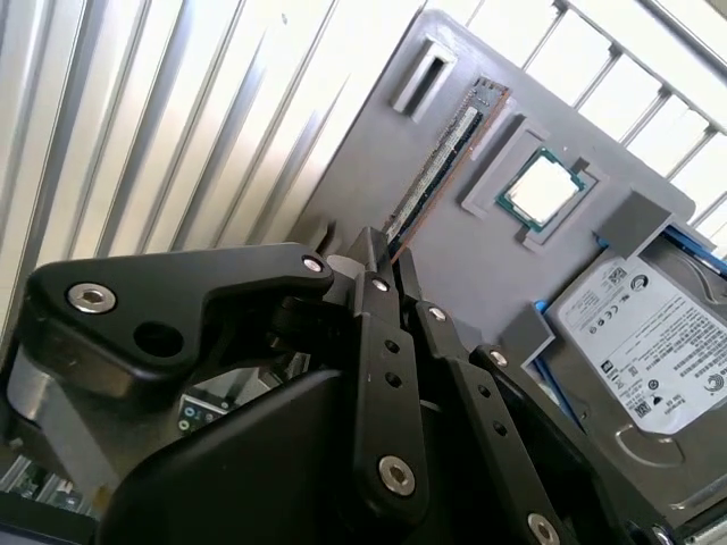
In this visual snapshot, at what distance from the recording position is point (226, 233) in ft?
0.92

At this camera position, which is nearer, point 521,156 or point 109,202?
point 521,156

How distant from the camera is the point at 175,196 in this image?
10.60 inches

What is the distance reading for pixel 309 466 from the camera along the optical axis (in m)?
0.07

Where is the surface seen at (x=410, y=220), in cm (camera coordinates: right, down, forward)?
(1.5, -1.6, 14.4)

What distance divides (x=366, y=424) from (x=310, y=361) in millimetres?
40

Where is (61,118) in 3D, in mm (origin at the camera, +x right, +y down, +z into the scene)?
(-167, -85, 247)

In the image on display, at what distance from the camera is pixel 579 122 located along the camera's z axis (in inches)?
9.69

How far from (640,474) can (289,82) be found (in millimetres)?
256

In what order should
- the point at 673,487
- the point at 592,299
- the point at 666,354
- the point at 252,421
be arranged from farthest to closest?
the point at 592,299, the point at 666,354, the point at 673,487, the point at 252,421

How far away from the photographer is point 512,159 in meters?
0.24

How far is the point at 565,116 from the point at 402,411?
22.6 cm

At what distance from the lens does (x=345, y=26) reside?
227 millimetres

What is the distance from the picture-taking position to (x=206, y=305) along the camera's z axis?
0.257ft

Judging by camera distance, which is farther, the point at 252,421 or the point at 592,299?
the point at 592,299

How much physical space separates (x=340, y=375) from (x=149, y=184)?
0.749 feet

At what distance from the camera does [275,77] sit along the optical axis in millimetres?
238
